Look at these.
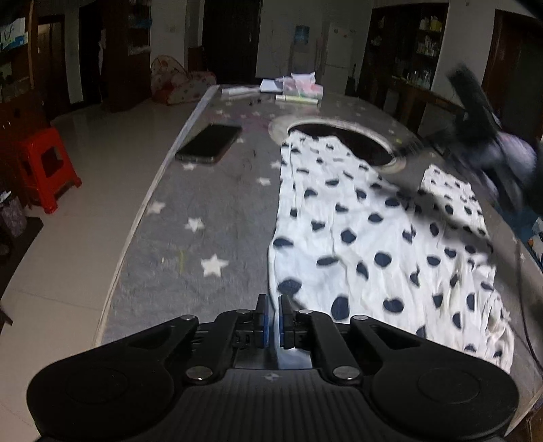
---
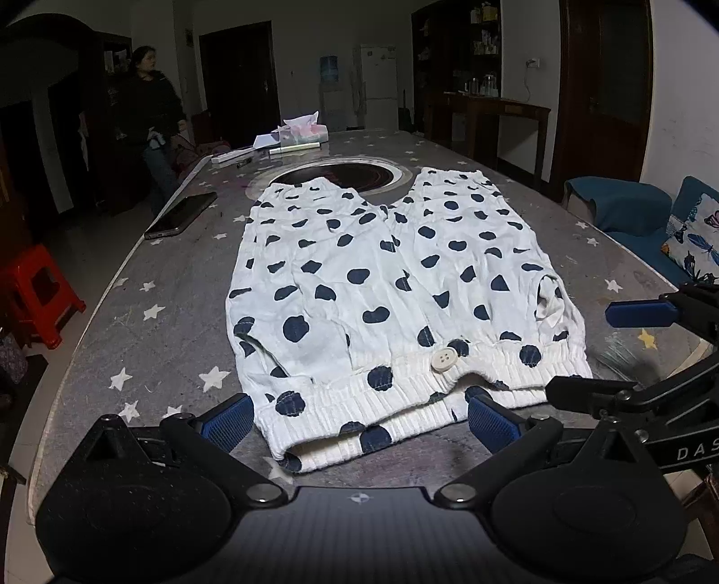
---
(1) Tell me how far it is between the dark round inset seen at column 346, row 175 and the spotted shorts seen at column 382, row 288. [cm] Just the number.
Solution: 42
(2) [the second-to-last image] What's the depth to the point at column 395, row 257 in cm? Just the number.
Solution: 25
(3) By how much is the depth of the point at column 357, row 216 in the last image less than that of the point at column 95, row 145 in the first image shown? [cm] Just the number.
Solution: 153
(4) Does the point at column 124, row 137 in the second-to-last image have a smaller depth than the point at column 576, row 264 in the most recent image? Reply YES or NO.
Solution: NO
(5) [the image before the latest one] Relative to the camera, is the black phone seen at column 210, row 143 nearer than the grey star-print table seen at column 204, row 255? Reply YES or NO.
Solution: NO
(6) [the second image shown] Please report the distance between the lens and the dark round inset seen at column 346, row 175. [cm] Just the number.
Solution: 61
